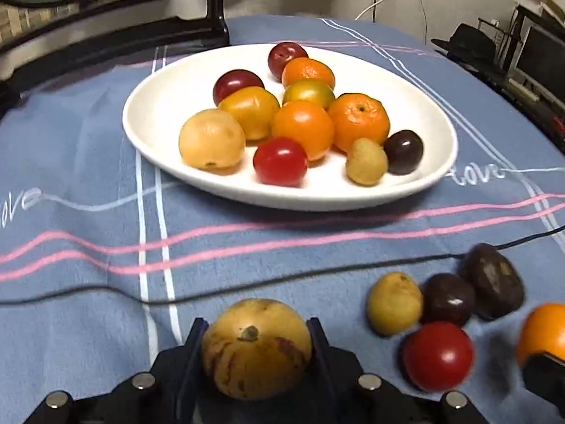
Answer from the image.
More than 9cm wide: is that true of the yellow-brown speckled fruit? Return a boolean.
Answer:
false
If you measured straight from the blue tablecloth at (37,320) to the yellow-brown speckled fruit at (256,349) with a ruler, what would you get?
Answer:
11.8cm
